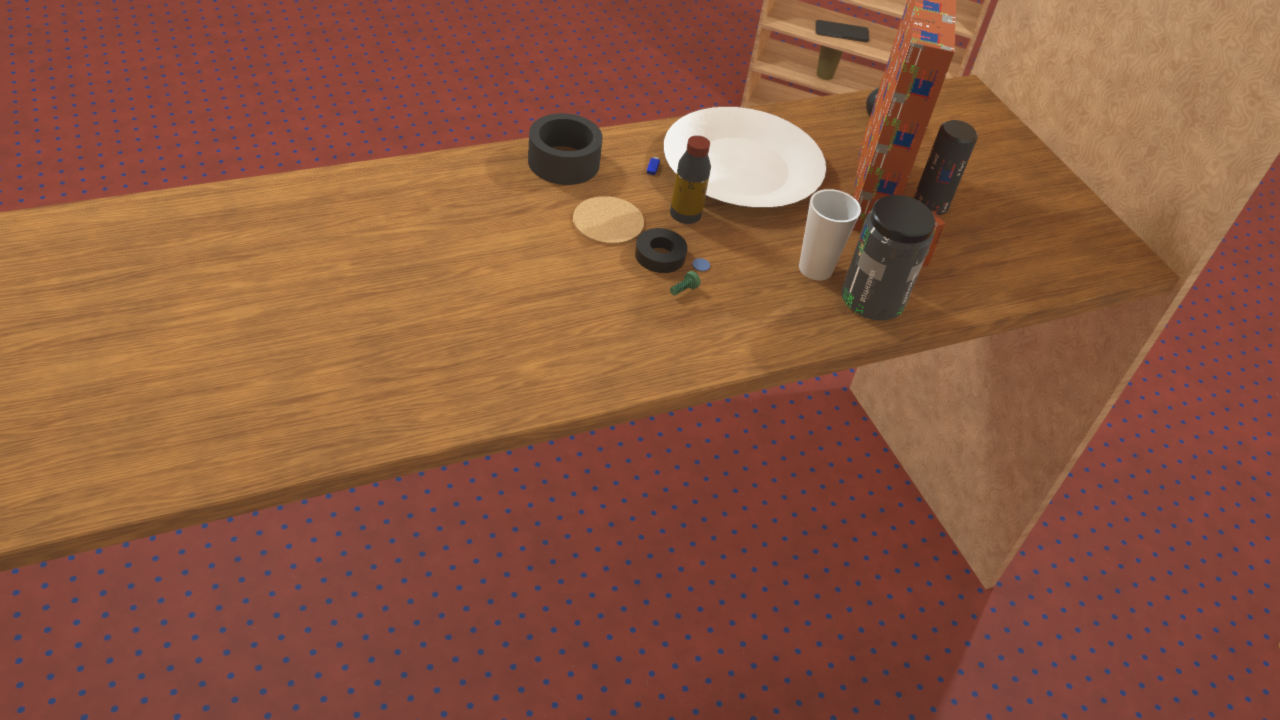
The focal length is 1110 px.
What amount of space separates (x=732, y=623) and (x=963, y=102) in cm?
100.4

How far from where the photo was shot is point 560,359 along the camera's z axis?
1322 millimetres

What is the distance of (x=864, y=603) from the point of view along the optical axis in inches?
82.84

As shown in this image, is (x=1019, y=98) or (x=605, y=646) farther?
(x=605, y=646)

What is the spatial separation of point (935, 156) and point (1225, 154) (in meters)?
0.370

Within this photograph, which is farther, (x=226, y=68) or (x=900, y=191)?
(x=226, y=68)

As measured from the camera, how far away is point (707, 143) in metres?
1.450

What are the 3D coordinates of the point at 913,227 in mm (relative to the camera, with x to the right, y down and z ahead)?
(331, -160, 1336)

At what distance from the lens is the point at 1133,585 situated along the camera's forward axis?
2206 millimetres

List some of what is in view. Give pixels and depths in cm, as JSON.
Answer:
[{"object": "jar", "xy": [888, 257], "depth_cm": 135.1}, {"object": "coaster", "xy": [608, 220], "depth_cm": 150.2}]

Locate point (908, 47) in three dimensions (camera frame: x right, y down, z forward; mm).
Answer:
(329, -383, 1354)

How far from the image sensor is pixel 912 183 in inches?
64.88

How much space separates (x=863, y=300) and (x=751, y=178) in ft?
0.970

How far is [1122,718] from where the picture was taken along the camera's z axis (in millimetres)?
2002

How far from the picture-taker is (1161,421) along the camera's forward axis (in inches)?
99.53

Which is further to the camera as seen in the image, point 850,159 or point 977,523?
point 977,523

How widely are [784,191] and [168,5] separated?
240.3 cm

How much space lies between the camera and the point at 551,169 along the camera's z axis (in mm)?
1533
